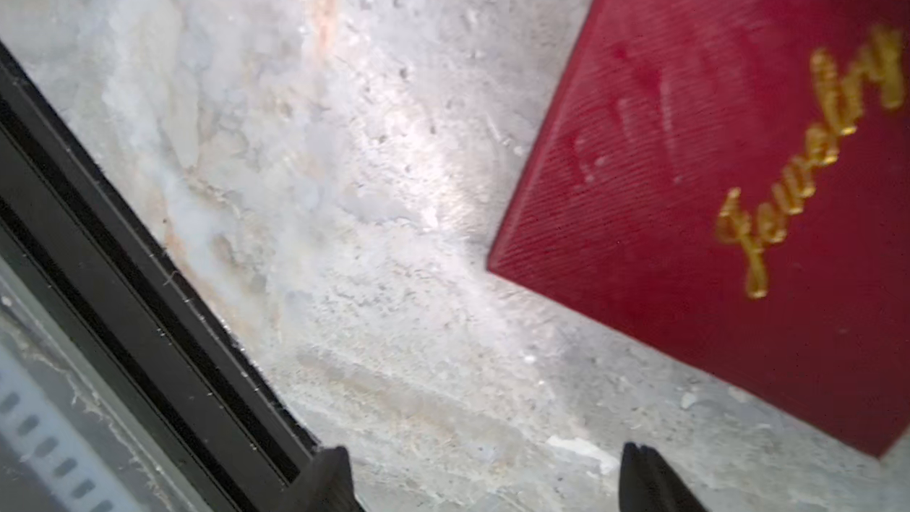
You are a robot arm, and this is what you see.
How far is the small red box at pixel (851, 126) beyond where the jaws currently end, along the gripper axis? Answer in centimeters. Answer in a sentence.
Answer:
The along-axis distance from the fingertips to the small red box at pixel (851, 126) works out to 1.2 centimeters.
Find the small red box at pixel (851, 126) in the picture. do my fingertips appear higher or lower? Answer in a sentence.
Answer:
The fingertips are lower in the picture.
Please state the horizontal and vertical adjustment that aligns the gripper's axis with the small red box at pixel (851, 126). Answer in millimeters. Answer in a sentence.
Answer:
In the gripper frame, pointing the fingers straight at the small red box at pixel (851, 126) calls for a shift of 59 millimeters right and 63 millimeters up.
